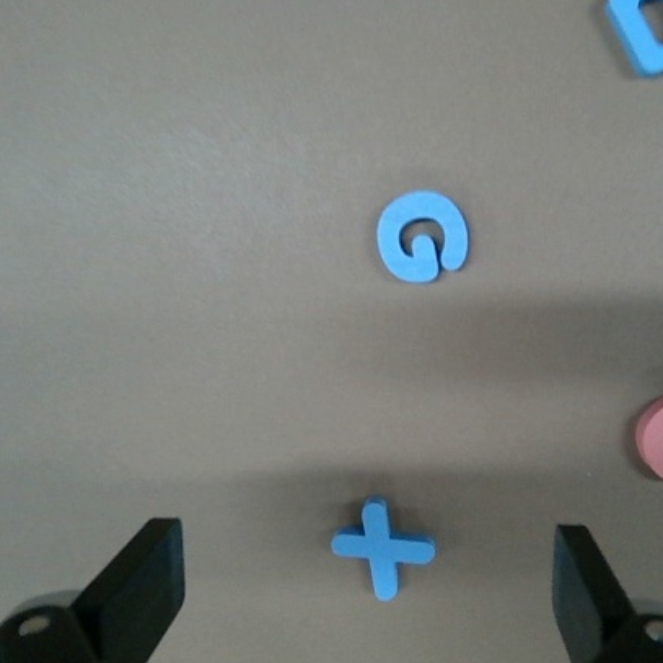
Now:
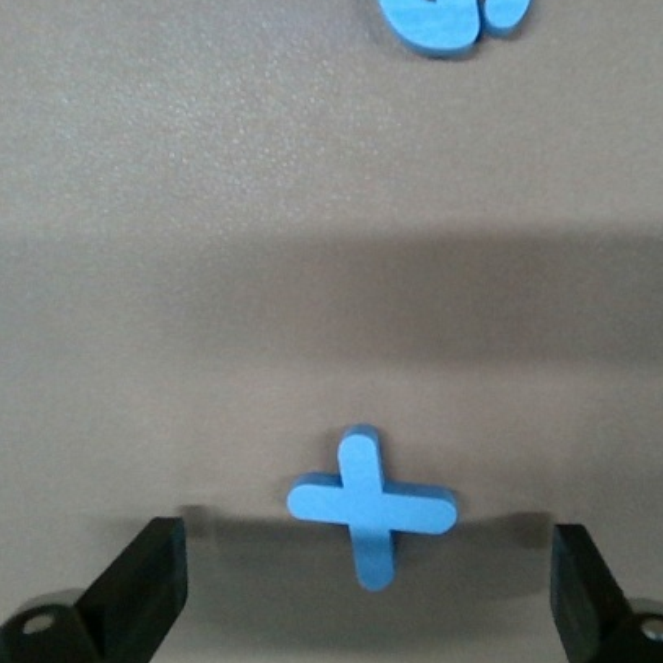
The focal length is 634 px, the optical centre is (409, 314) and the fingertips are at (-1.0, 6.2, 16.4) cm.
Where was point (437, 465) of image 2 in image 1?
[423, 520]
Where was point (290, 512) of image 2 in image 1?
[333, 551]
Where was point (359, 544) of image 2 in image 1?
[375, 571]
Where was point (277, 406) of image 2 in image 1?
[324, 485]
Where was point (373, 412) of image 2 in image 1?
[383, 488]
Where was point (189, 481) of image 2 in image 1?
[265, 528]
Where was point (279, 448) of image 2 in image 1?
[325, 511]
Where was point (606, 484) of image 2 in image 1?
[529, 532]
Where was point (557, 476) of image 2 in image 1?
[498, 527]
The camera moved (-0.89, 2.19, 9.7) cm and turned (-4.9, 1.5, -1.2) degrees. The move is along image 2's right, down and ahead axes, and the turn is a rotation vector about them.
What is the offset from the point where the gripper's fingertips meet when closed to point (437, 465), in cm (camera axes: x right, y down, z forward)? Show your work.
Same point in image 1: (423, 520)
Lens distortion: small
Without the rotation = (423, 520) rotated by (4.9, -1.5, 1.2) degrees = (403, 462)
Disparity in x = 403 - 437 = -34 px
Pixels from centre = 403 - 409 = -6 px
Depth = (focal length × move right - pixels from centre × move ahead) / disparity = (634 × (-0.89) - (-6) × 9.7) / (-34) = (-564.26 - (-58.2)) / (-34) = -506.06 / (-34) = 14.9 cm
Right of the camera = (x - centre x) × depth / focal length = (437 - 409) × 14.9 / 634 = 0.7 cm
Down from the camera = (y - centre y) × depth / focal length = (465 - 314) × 14.9 / 634 = 3.5 cm
From the fingertips = (right, down, depth) - fingertips = (0.7, 3.5, 14.9) - (-1.0, 6.2, 16.4) = (1.7, -2.7, -1.5) cm
Between the fingers? no
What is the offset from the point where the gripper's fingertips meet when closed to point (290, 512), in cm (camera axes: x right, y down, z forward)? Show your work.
Same point in image 1: (333, 551)
Lens distortion: small
Without the rotation = (333, 551) rotated by (4.9, -1.5, 1.2) degrees = (314, 490)
Disparity in x = 314 - 290 = 24 px
Pixels from centre = 314 - 409 = -95 px
Depth = (focal length × move right - pixels from centre × move ahead) / disparity = (634 × (-0.89) - (-95) × 9.7) / 24 = (-564.26 - (-921.5)) / 24 = 357.24 / 24 = 14.9 cm
Right of the camera = (x - centre x) × depth / focal length = (290 - 409) × 14.9 / 634 = -2.8 cm
Down from the camera = (y - centre y) × depth / focal length = (512 - 314) × 14.9 / 634 = 4.7 cm
From the fingertips = (right, down, depth) - fingertips = (-2.8, 4.7, 14.9) - (-1.0, 6.2, 16.4) = (-1.8, -1.5, -1.5) cm
Between the fingers? maybe
